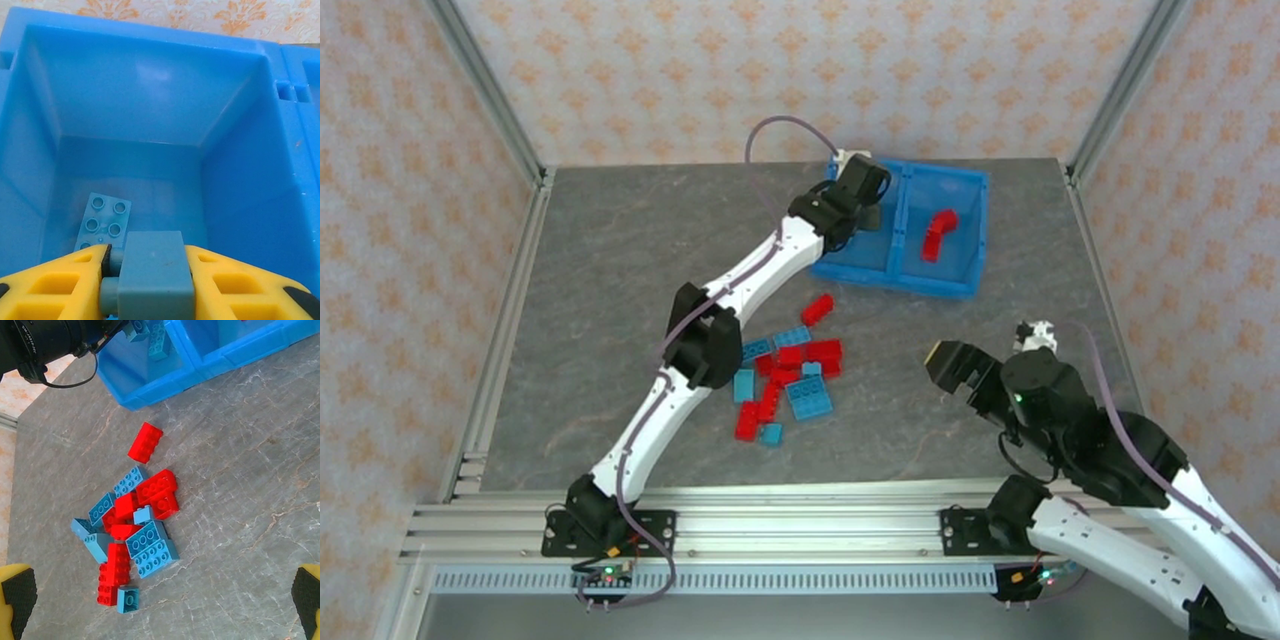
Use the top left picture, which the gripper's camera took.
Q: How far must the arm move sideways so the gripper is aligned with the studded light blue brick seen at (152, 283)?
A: 0.2 cm to the right
